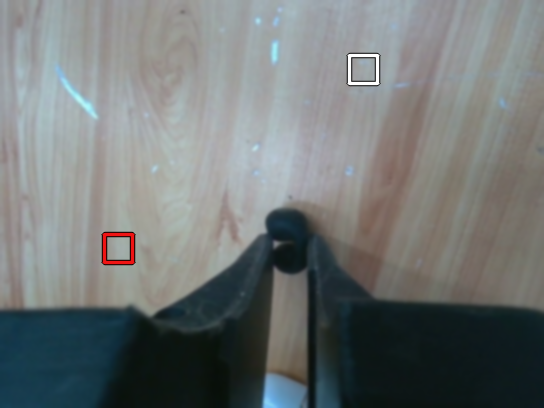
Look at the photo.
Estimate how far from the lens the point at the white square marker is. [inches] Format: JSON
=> {"result_in": 5.1}
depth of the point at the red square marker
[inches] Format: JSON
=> {"result_in": 7.8}
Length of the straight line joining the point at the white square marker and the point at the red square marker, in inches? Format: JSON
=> {"result_in": 6.0}
